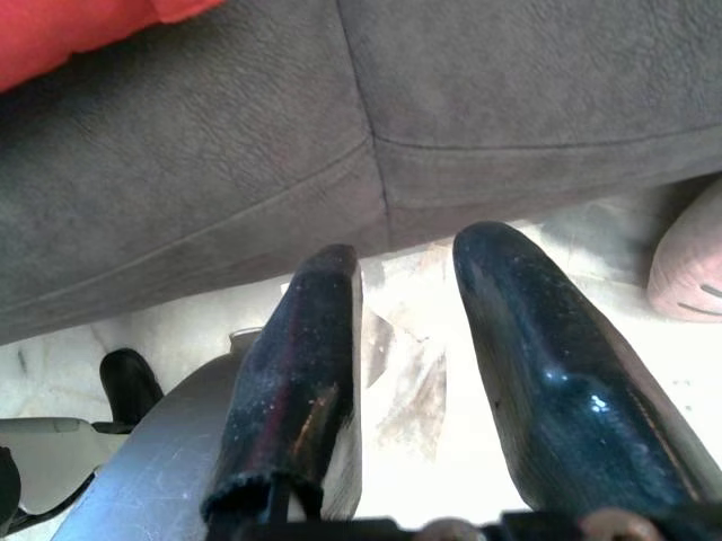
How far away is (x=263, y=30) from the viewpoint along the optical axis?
0.208m

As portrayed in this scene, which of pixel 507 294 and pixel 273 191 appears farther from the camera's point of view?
pixel 273 191

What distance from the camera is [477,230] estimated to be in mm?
88

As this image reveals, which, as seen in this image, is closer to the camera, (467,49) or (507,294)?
(507,294)

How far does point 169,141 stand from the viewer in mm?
213

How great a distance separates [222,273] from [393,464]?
19.10 inches

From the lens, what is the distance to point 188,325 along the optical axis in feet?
2.175

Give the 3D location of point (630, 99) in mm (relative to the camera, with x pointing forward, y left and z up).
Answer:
(220, -131, 80)

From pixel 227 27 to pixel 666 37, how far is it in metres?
0.199

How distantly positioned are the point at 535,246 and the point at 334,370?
0.142ft

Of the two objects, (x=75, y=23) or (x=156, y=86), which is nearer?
(x=75, y=23)

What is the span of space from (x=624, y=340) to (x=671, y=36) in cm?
21.3

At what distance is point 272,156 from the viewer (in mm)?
225

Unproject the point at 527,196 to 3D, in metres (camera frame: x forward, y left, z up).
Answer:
(0.256, -0.095, 0.038)

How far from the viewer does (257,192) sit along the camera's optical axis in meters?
0.232

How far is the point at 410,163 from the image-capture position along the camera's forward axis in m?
0.238

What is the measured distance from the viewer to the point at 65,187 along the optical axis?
21.6cm

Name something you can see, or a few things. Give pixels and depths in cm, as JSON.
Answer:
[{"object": "floor", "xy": [419, 395], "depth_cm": 64.6}]
